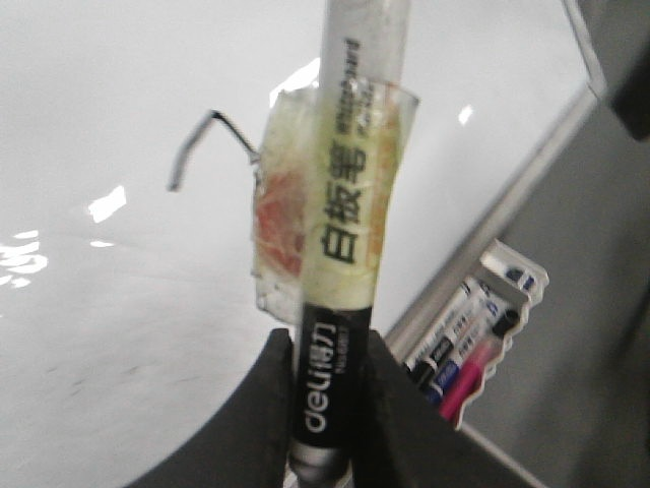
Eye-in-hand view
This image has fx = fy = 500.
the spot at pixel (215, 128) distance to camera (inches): 8.3
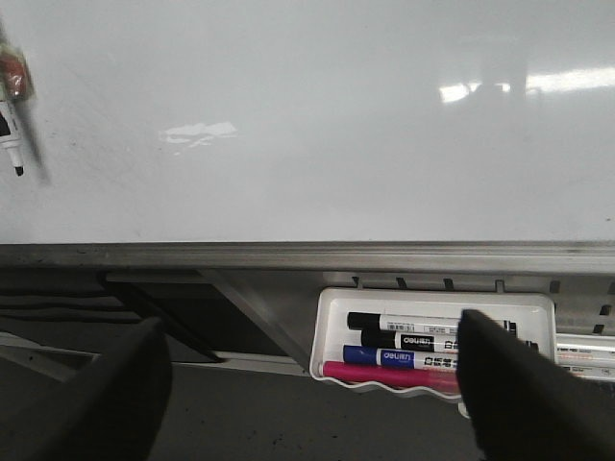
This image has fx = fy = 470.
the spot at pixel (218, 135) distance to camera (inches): 12.2
